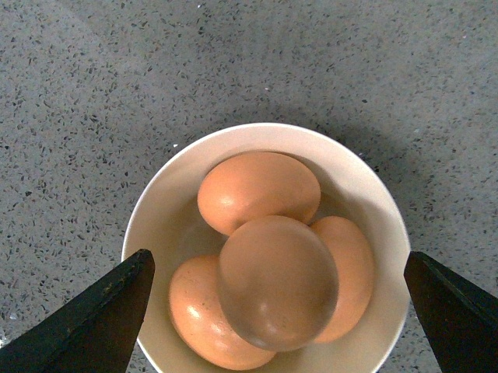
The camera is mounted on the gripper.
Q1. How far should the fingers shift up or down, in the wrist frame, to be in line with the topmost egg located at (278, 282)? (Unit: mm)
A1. down by 2 mm

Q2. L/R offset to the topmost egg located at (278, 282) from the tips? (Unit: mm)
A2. right by 1 mm

